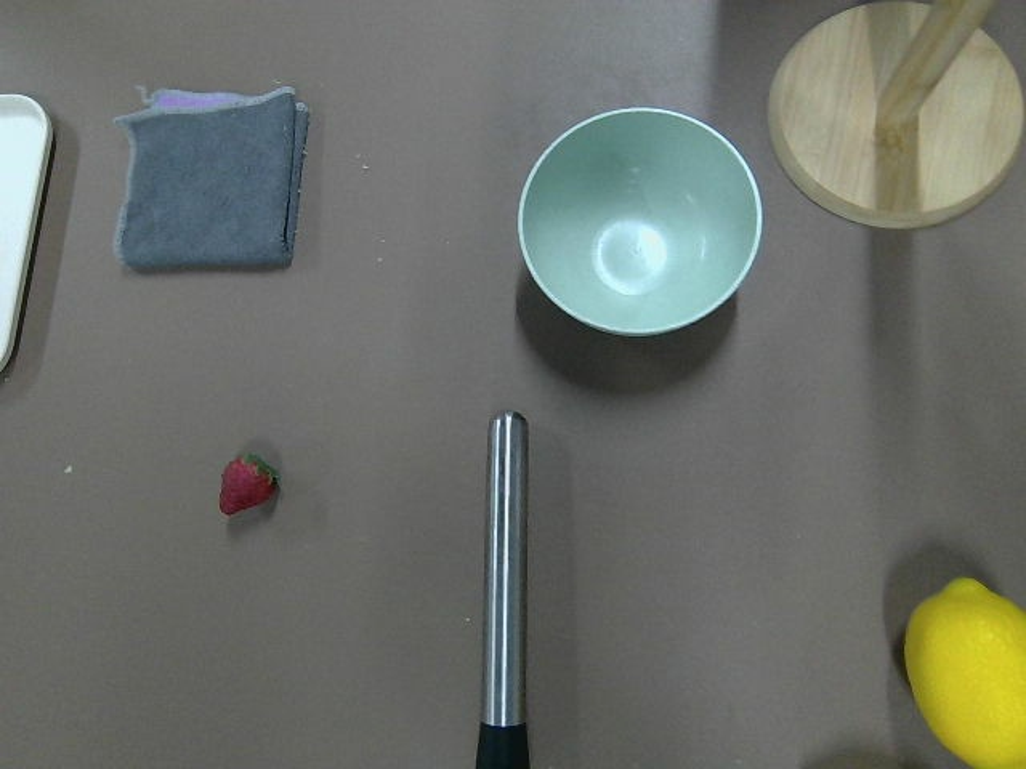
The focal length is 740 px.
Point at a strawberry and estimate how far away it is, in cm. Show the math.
Pixel: (247, 479)
Edges: (222, 490), (274, 471)
Size in pixels = √((274 − 222)² + (490 − 471)²) = 55 px
Real size ≈ 3.2 cm
Distance = focal length × real size / size in pixels = 740 × 3.2 / 55 = 43.1 cm
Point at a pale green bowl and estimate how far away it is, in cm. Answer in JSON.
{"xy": [638, 223], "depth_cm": 46.4}
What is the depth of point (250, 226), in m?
0.49
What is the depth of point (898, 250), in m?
0.45
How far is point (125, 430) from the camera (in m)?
0.49
